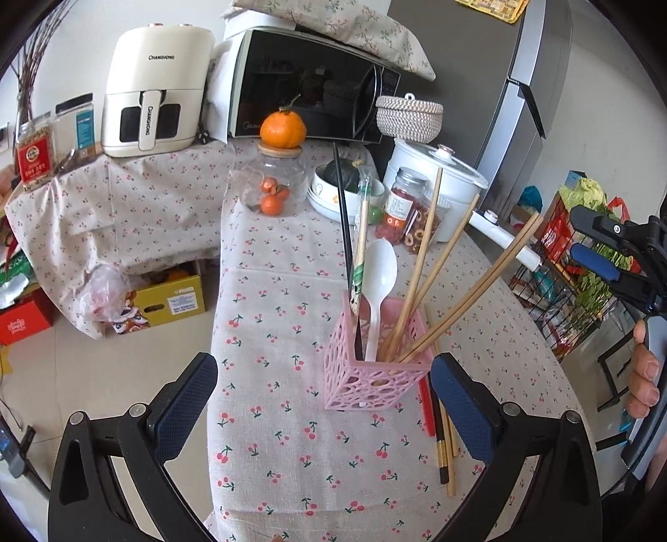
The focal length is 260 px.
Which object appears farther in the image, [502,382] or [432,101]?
[432,101]

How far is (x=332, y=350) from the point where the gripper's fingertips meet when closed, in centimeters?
12.2

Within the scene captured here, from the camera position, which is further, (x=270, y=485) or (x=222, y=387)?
(x=222, y=387)

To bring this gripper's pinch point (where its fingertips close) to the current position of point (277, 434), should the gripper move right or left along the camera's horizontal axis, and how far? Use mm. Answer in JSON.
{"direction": "left", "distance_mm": 45}

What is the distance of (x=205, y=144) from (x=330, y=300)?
0.46m

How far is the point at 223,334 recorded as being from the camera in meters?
0.27

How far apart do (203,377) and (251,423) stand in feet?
0.49

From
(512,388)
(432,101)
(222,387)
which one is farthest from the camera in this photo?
(432,101)

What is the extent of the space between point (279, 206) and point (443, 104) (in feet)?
2.18

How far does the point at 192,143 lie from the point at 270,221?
28.9 centimetres

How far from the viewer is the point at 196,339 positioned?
58.0 cm

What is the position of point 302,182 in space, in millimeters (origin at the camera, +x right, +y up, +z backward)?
(-51, 209, -513)

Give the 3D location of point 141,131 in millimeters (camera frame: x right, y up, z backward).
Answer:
(-327, 265, -305)

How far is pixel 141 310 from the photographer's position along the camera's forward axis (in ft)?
1.66

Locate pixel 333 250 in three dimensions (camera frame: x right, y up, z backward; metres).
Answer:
(0.012, 0.053, -0.435)

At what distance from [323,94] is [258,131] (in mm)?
186

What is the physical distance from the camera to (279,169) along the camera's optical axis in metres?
0.42

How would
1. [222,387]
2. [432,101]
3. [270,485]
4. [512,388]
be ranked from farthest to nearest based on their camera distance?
[432,101] > [512,388] > [222,387] > [270,485]

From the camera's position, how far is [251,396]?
22.8cm

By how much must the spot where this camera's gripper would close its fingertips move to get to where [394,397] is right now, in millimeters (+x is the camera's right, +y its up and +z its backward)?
(66, -77, -92)

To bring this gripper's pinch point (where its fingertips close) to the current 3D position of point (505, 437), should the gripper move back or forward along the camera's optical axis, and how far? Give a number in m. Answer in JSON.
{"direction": "back", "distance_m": 0.080}

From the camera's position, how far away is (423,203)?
1.424ft

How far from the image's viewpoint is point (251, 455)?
18.3 centimetres

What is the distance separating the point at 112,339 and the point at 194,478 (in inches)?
16.02

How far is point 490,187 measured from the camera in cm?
63.6

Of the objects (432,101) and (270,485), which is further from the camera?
(432,101)

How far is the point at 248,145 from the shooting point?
0.52 meters
